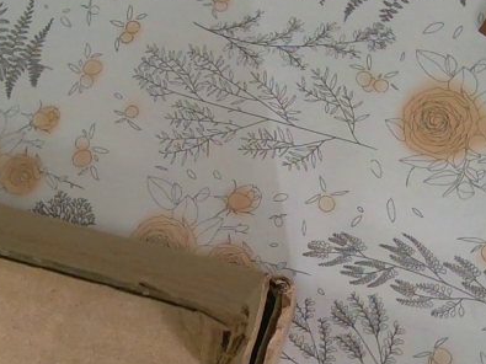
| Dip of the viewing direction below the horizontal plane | 74° |
